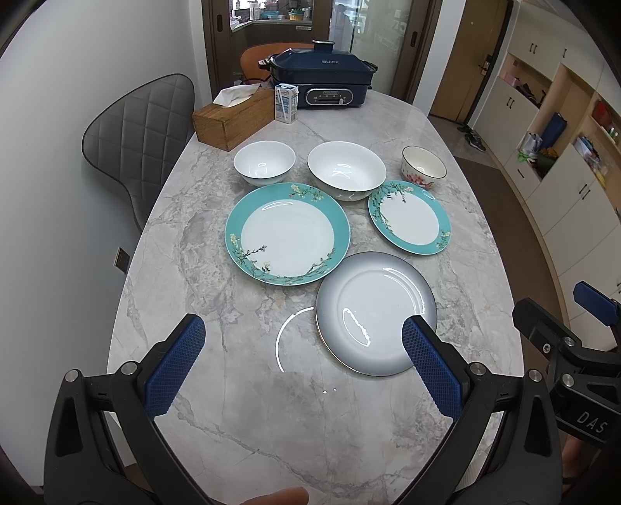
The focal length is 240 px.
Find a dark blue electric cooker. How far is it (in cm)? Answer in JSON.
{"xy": [321, 84], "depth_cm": 62.9}
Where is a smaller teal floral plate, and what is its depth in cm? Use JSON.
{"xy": [408, 218], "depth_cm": 51.4}
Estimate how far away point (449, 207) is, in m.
0.550
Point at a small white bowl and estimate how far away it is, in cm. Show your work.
Pixel: (264, 162)
Edges: (236, 170), (295, 154)
Size in the image = √((295 - 236)² + (170 - 154)²) = 61 px
Actual size ≈ 13.1 cm
Distance from the camera = focal length × actual size / size in the image = 240 × 13.1 / 61 = 51.5 cm
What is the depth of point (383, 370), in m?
0.350
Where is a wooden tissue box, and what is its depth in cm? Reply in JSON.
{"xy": [232, 116], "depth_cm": 53.0}
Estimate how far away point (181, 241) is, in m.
0.450
